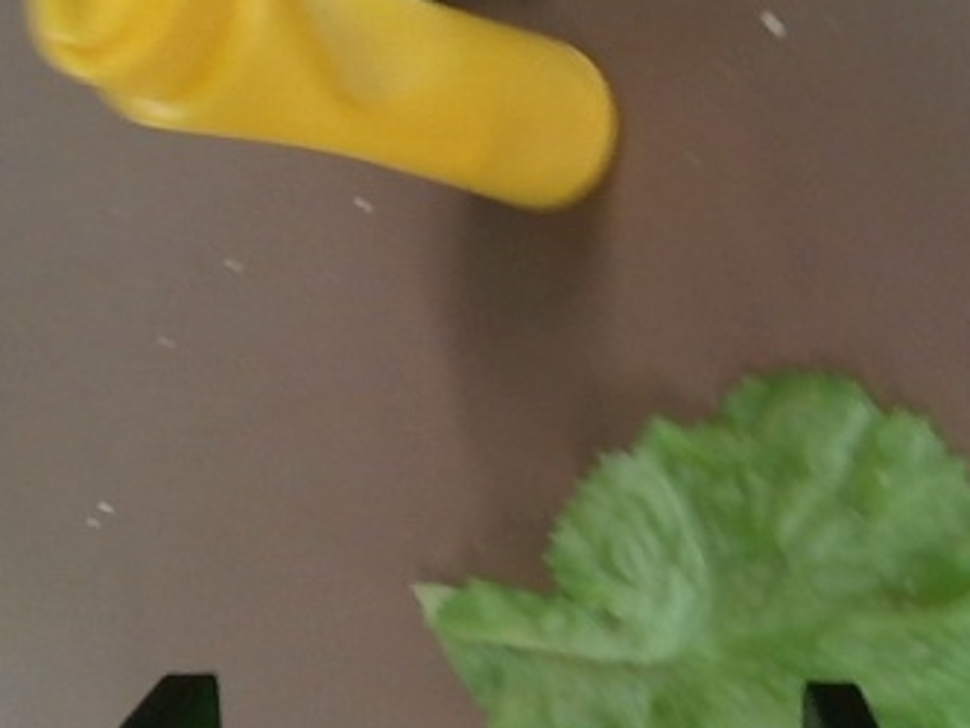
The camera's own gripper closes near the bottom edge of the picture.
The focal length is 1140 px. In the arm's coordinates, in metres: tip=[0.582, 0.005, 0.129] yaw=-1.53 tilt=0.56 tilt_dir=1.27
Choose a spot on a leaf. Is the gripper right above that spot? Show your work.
Leaf: at (772, 548)
Going straight down, the gripper lands at: (809, 580)
Gap right in the picture ≈ -0.009 m
Gap up in the picture ≈ 0.007 m
Picture right, in the arm's axes = (cos(yaw), sin(yaw)) = (cos(-1.53), sin(-1.53)) = (0.041, -0.999)
Picture up, in the arm's axes = (-sin(yaw), cos(yaw)) = (0.999, 0.041)
Move = gap right * picture right + gap up * picture up = -0.009 * (0.041, -0.999) + 0.007 * (0.999, 0.041) = (0.007, 0.009) m
New position = tip + move = (0.582, 0.005) + (0.007, 0.009) = (0.589, 0.014) m
Distance to move = sqrt(0.007^2 + 0.009^2) = 0.011 m
Lined up (within 0.02 m)? 0.011 < 0.02, so yes
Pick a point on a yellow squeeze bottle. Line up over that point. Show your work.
Yellow squeeze bottle: at (208, 30)
Going straight down, the gripper lands at: (809, 580)
Gap right in the picture ≈ -0.063 m
Gap up in the picture ≈ 0.111 m
Picture right, in the arm's axes = (cos(yaw), sin(yaw)) = (cos(-1.53), sin(-1.53)) = (0.041, -0.999)
Picture up, in the arm's axes = (-sin(yaw), cos(yaw)) = (0.999, 0.041)
Move = gap right * picture right + gap up * picture up = -0.063 * (0.041, -0.999) + 0.111 * (0.999, 0.041) = (0.108, 0.067) m
New position = tip + move = (0.582, 0.005) + (0.108, 0.067) = (0.690, 0.072) m
Distance to move = sqrt(0.108^2 + 0.067^2) = 0.127 m
Lined up already (within 0.02 m)? 0.127 >= 0.02, so no
